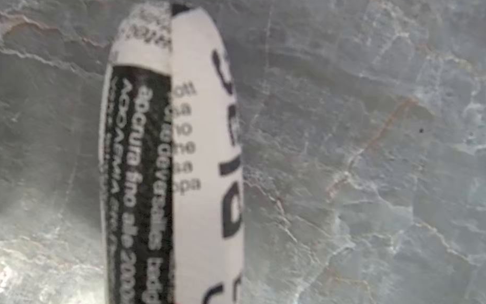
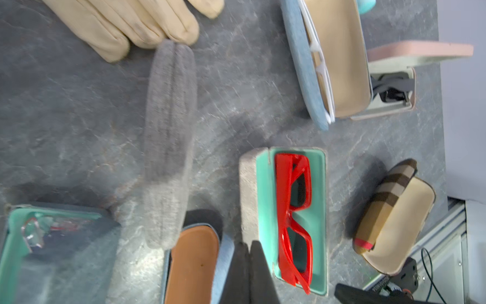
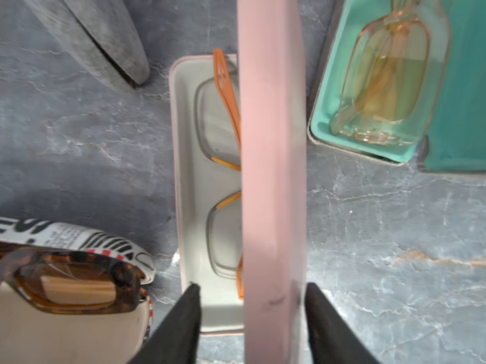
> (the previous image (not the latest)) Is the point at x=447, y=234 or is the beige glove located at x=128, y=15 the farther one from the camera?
The point at x=447, y=234.
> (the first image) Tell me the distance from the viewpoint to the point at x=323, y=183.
Depth: 5.4 inches.
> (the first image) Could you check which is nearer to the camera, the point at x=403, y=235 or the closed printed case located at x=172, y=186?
Pretty sure it's the closed printed case located at x=172, y=186.
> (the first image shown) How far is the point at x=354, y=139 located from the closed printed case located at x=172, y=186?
Approximately 3.7 inches.
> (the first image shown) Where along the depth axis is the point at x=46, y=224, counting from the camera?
4.3 inches.
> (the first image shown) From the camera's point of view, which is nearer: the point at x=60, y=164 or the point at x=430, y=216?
The point at x=60, y=164.
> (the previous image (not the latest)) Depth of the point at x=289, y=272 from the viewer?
8.5 inches or so.
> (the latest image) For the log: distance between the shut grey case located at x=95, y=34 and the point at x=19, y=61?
My estimate is 4.1 inches.
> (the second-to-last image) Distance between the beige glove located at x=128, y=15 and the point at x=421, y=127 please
Best guess: 19.0 inches.
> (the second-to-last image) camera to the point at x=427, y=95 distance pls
I'd say 13.7 inches.
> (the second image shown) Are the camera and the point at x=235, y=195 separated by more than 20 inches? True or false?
false
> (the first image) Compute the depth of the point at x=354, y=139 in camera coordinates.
Maybe 5.4 inches.
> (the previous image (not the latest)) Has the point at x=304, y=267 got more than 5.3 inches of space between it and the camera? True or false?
true
